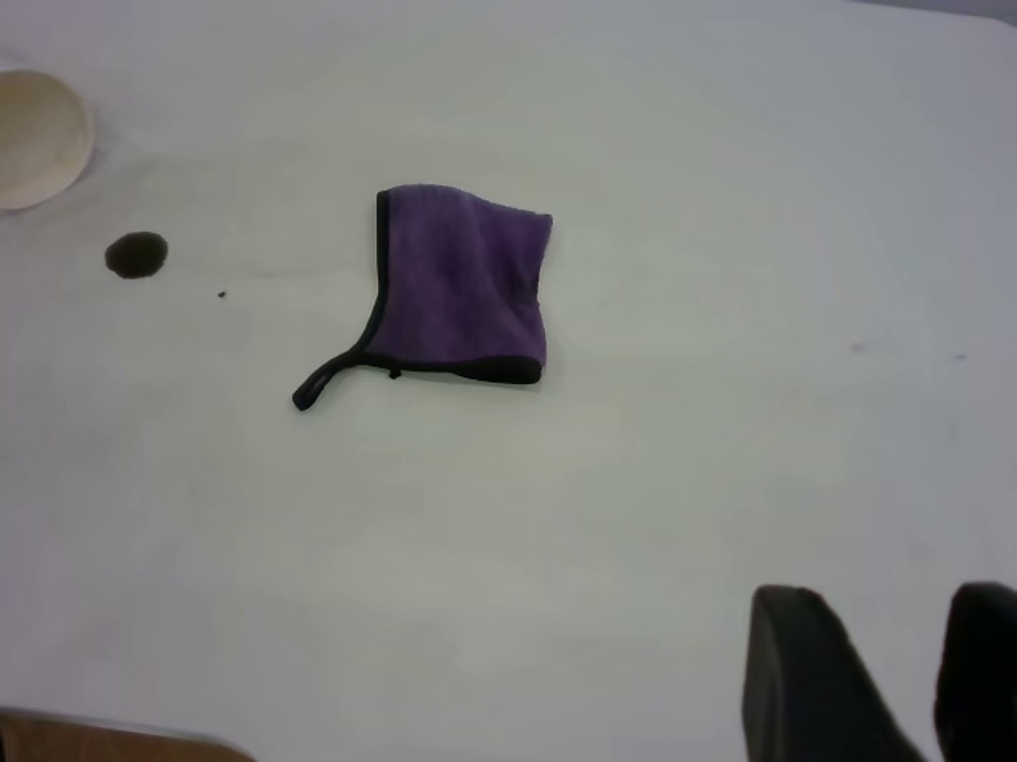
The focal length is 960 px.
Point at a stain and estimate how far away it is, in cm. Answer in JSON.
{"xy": [139, 253], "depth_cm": 58.7}
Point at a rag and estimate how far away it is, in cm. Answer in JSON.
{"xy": [463, 284], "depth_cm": 56.9}
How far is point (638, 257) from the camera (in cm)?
59.7
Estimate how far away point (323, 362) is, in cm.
54.9
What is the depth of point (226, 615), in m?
0.472
